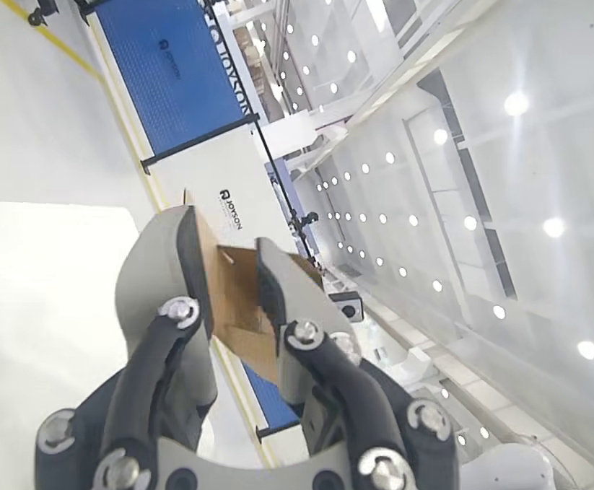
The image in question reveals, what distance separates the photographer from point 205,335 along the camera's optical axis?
0.301 ft

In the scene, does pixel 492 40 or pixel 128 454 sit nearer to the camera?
pixel 128 454

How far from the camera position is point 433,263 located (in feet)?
22.517

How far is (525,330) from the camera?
538.2cm

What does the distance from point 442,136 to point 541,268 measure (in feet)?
7.566

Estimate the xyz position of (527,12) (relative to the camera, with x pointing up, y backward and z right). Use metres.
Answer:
(2.520, -3.820, 2.515)

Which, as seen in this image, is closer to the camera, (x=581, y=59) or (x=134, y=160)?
(x=134, y=160)

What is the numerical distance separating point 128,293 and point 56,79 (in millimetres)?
2576

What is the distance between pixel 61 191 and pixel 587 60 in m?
4.732

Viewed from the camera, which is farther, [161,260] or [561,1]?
[561,1]

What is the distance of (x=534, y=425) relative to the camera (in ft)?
17.900

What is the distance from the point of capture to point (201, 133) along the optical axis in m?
3.147

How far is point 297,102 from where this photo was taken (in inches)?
296.13

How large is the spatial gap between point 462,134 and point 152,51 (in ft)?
14.058

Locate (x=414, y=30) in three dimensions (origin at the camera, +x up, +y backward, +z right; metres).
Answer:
(3.015, -4.938, 1.659)

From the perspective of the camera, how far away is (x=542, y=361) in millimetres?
5257

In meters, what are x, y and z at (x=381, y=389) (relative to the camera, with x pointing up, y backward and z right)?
(-0.032, -0.078, 0.018)

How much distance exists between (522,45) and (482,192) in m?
1.933

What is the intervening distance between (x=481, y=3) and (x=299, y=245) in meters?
3.455

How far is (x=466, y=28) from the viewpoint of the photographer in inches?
173.38

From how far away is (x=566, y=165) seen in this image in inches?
158.73

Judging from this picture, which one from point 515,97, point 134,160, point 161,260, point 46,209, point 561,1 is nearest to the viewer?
point 161,260

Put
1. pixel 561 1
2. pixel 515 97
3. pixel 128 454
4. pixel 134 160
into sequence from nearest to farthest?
pixel 128 454 < pixel 134 160 < pixel 561 1 < pixel 515 97
